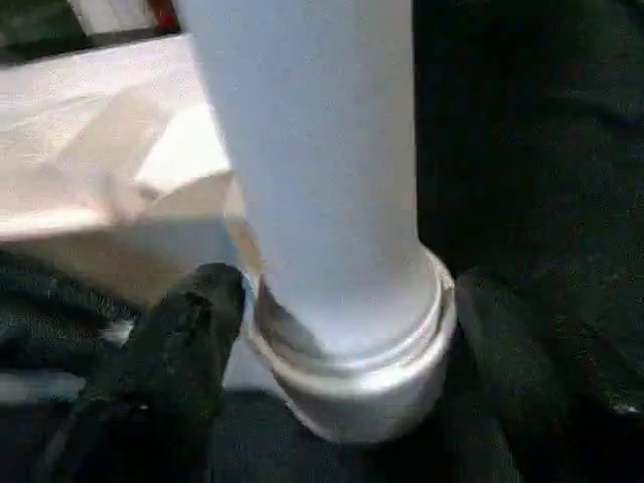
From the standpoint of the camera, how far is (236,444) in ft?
0.581

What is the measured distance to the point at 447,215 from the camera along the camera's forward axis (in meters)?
0.266

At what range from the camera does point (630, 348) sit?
17.7cm

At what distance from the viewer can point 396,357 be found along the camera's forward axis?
9.3 cm

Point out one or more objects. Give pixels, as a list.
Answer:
- leg [311, 170]

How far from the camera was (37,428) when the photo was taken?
207mm

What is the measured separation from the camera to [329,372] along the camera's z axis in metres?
0.094

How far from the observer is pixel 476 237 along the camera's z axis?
0.246 m

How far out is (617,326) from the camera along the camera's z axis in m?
0.186
